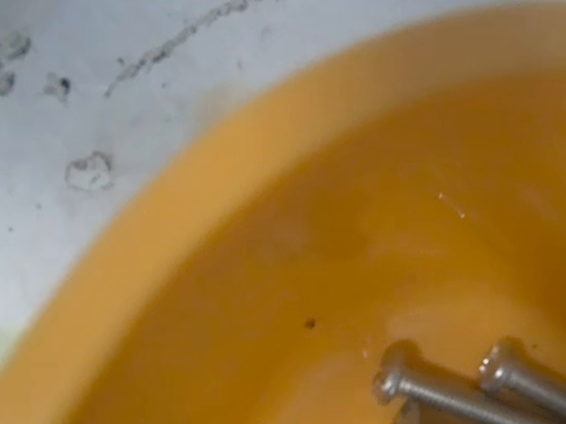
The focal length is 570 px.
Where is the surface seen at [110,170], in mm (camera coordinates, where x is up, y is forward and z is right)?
(6, 114, -31)

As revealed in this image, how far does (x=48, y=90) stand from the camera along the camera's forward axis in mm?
119

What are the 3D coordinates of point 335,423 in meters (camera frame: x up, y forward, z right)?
(-0.035, 0.095, 0.009)

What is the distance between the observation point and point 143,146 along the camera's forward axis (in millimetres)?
115

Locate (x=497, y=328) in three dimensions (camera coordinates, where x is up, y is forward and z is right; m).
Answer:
(-0.019, 0.096, 0.039)

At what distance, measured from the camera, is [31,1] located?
0.124m

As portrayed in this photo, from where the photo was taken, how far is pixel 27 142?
0.116 metres

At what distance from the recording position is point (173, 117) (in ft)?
0.383

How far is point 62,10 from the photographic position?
0.123 metres

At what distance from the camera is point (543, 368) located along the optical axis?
9.3 cm

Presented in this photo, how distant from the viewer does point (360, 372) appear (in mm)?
97

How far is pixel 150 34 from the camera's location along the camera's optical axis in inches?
4.78
